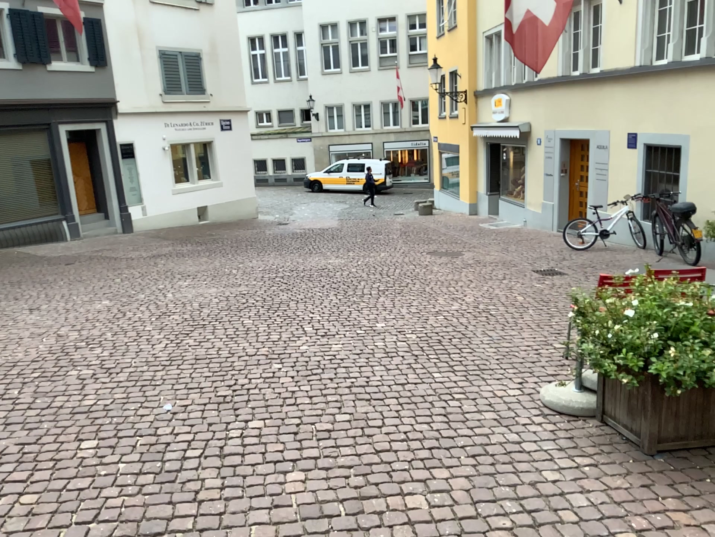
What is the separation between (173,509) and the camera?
274 centimetres

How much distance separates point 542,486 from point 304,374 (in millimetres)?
2253

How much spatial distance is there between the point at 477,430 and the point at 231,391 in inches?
71.3

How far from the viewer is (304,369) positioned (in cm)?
485

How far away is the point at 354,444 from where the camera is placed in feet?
11.2

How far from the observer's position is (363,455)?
129 inches

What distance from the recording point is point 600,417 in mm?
3627

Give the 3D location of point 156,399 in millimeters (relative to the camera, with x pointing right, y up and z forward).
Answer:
(-1376, -925, 4172)

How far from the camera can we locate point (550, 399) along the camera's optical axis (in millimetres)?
3826

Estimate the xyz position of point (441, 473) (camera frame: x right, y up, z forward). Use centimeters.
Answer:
(46, -105, 305)

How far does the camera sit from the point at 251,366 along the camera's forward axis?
16.2 ft

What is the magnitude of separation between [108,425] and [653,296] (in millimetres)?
3294

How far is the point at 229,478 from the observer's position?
9.93ft

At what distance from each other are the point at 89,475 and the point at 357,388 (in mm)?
1926

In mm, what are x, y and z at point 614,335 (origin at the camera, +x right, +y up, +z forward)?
(1408, -357, 3164)

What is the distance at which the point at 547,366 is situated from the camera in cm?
472
